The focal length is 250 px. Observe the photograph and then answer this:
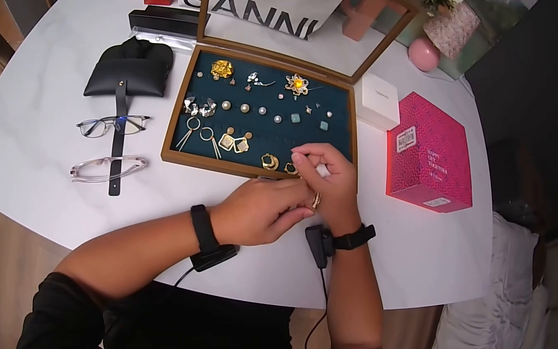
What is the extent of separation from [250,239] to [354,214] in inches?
6.46

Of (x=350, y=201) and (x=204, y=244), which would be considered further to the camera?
(x=350, y=201)

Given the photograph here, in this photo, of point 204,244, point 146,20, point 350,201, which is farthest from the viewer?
point 146,20

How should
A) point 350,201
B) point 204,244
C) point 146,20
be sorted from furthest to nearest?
1. point 146,20
2. point 350,201
3. point 204,244

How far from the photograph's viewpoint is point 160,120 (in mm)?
403

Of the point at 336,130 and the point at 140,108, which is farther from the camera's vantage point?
the point at 336,130

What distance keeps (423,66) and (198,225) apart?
33.37 inches

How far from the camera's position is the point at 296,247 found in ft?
1.367

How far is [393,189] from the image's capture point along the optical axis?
0.490 meters

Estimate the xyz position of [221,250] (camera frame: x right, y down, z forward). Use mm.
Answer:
(-80, 107, 338)

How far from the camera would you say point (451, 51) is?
56.0 centimetres

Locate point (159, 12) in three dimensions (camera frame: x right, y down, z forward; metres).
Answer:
(-0.273, -0.387, 0.459)

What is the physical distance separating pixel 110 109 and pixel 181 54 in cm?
18.6

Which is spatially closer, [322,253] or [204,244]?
[204,244]

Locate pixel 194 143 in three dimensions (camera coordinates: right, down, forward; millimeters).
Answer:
(-139, -51, 397)

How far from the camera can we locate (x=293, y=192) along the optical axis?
31.6 centimetres

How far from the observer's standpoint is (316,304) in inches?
15.66

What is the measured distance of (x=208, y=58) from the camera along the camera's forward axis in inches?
17.35

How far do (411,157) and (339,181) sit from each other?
8.48 inches

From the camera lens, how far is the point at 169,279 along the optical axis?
346 millimetres

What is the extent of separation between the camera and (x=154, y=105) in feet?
1.317

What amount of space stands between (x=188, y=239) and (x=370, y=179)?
358 millimetres

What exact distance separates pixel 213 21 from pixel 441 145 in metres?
0.588
